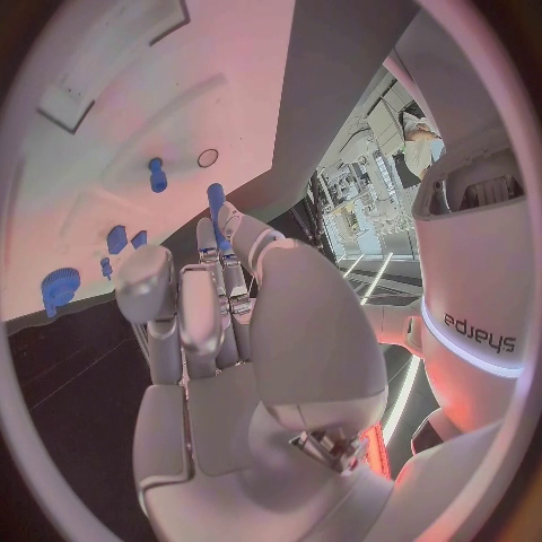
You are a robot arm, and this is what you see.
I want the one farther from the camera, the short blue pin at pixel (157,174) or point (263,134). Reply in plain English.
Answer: It's point (263,134).
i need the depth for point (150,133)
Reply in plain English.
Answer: 7.1 centimetres.
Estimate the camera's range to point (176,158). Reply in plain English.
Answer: About 10.6 centimetres from the camera.
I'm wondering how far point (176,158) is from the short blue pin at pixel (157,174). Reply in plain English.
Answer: The distance is about 2.6 centimetres.
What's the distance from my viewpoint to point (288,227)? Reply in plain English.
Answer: Looks like 71.4 centimetres.
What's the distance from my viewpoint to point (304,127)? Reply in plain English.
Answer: Estimated at 17.1 centimetres.
